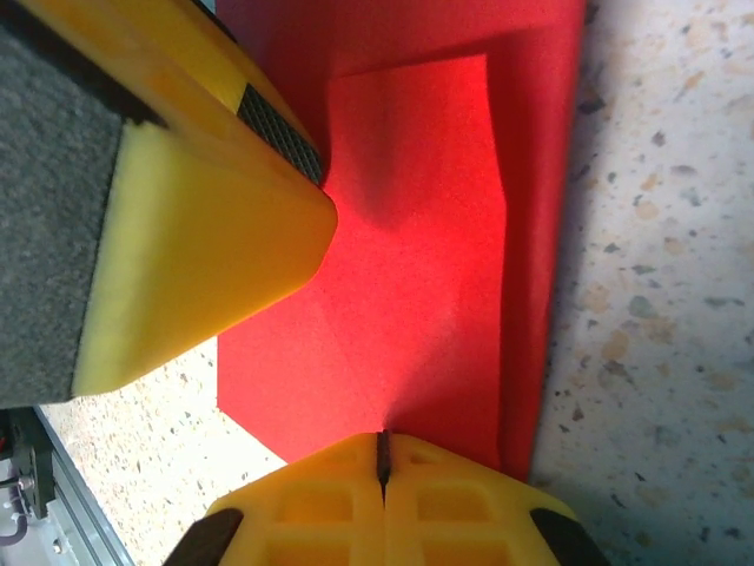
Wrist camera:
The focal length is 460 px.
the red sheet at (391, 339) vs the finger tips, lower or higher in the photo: higher
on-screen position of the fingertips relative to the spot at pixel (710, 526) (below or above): above
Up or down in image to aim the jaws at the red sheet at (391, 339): up
